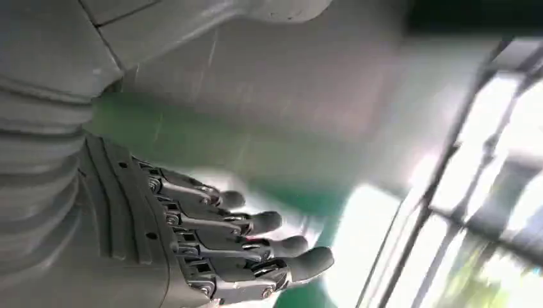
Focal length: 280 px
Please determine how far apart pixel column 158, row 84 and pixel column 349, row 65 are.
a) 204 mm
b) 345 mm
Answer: a
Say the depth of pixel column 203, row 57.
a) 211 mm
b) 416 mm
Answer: a
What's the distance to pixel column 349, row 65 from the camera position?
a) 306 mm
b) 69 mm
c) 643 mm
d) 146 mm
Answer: a
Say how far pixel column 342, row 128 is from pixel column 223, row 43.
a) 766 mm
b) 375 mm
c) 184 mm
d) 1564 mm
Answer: c
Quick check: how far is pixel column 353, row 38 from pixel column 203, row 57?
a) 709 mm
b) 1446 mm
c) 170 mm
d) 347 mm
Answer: c
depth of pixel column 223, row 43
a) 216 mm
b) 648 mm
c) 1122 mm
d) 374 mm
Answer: a
